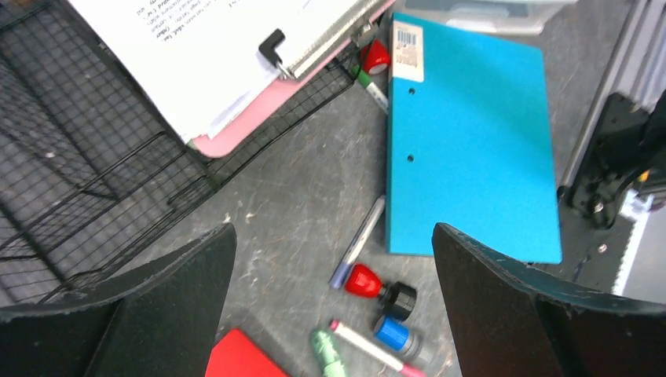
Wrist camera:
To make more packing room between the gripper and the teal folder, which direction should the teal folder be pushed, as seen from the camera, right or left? Right
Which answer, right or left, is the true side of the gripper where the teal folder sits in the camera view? Right
